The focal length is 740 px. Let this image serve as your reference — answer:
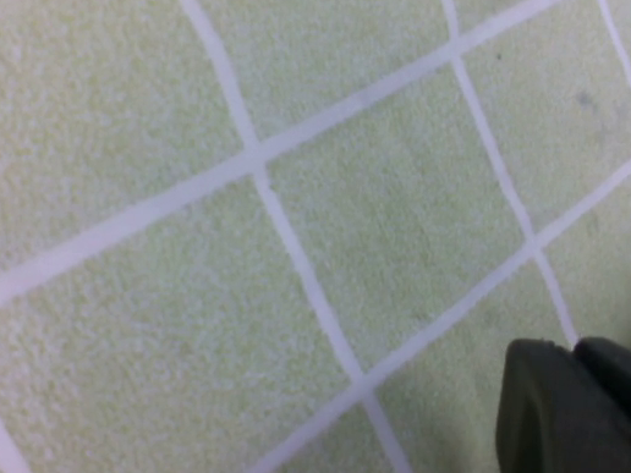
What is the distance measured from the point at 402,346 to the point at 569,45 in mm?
72

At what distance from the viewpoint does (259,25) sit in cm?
10.8

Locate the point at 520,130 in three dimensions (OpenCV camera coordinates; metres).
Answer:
(0.038, -0.020, 0.138)

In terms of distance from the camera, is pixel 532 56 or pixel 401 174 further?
pixel 532 56

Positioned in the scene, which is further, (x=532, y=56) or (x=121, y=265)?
(x=532, y=56)

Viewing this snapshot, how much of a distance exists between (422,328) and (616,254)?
0.054 m

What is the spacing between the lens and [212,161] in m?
0.102

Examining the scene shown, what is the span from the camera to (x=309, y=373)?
10.8cm

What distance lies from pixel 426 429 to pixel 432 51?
0.206 feet

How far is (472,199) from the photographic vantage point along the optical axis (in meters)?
0.130

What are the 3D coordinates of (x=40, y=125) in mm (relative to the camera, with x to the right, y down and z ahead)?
(-34, -14, 90)

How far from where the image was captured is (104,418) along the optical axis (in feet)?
0.299

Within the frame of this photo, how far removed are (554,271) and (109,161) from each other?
0.086 meters

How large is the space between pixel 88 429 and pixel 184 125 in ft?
0.136

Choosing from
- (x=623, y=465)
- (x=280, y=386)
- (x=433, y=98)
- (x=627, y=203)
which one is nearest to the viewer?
(x=623, y=465)

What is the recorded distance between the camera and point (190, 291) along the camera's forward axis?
0.099m

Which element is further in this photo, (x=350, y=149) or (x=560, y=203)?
(x=560, y=203)

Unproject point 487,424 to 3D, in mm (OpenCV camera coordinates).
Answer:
(29, 32, 127)

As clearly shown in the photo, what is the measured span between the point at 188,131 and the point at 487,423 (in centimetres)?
7.1

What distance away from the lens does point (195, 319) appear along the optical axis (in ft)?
0.324

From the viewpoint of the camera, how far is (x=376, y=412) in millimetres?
114

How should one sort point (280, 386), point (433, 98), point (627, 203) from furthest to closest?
1. point (627, 203)
2. point (433, 98)
3. point (280, 386)

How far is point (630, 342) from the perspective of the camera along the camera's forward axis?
15.1 centimetres
